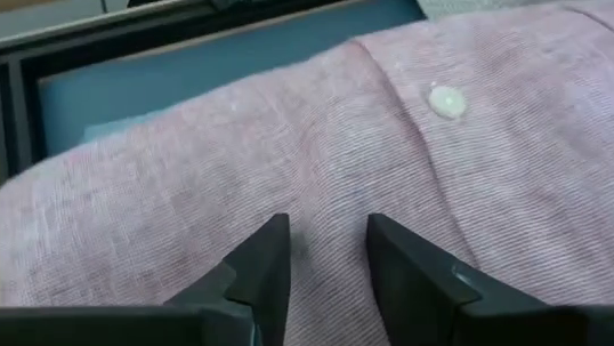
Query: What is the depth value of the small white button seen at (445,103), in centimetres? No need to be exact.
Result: approximately 13 centimetres
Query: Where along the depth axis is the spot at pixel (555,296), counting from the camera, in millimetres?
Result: approximately 102 millimetres
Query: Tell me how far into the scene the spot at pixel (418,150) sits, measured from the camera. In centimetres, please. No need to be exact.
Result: approximately 12 centimetres
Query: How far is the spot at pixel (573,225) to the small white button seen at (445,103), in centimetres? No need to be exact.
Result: approximately 5 centimetres
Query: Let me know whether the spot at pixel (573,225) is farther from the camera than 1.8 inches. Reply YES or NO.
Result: YES
